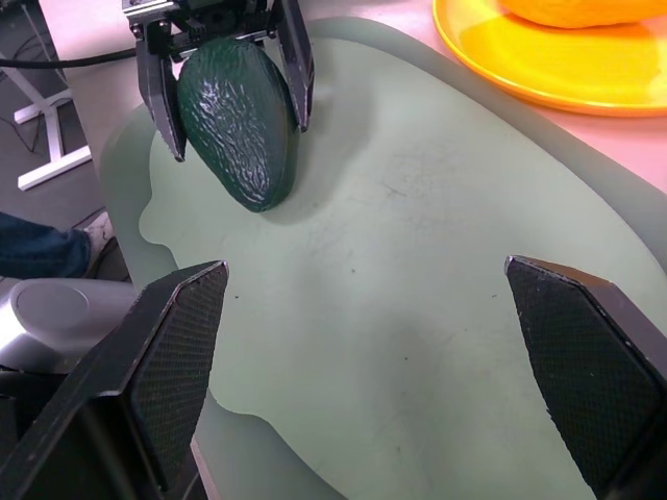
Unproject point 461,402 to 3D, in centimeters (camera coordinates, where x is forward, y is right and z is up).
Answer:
(14.6, 4.7, -5.5)

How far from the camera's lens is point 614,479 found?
2.52 inches

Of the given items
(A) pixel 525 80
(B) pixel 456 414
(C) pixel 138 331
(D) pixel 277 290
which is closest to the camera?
(C) pixel 138 331

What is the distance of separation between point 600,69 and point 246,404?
24.4cm

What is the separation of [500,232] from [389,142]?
0.076m

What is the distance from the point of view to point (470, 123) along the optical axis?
21.4cm

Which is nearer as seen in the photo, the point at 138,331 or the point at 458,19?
the point at 138,331

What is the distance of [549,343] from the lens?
0.082 m

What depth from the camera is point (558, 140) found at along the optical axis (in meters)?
0.200

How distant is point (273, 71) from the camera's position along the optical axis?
19.8 centimetres

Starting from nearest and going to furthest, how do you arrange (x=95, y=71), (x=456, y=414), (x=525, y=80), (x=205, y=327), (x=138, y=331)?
(x=138, y=331) → (x=205, y=327) → (x=456, y=414) → (x=525, y=80) → (x=95, y=71)

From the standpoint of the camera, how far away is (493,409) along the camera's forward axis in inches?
5.62

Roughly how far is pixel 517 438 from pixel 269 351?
9.6 cm

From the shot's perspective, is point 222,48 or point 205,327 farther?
point 222,48

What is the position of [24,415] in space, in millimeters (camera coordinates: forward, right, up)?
(271, -202, -110)

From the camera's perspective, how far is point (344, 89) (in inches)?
9.62

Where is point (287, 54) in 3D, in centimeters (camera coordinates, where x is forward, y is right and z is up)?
(20.4, -2.0, 9.7)

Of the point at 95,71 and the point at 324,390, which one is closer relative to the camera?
the point at 324,390

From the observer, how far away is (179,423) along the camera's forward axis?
7.1 centimetres

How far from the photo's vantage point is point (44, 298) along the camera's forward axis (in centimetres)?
35.1

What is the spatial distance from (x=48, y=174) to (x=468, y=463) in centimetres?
156.6

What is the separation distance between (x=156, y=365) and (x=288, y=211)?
0.482 feet

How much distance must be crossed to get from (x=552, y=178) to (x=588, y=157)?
0.072 feet
